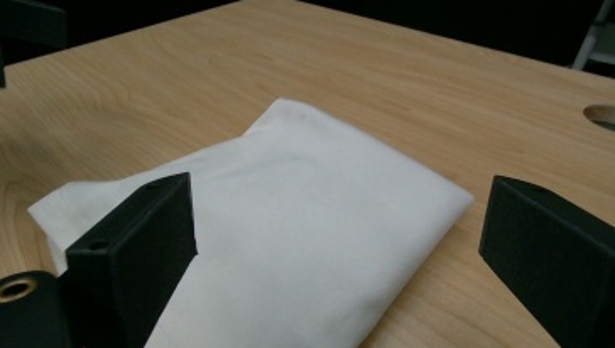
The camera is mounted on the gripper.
range to the surface at (176, 269): 9 cm
range to the surface at (85, 239): 7 cm
range to the surface at (127, 293): 7 cm
range to the surface at (551, 299): 8 cm
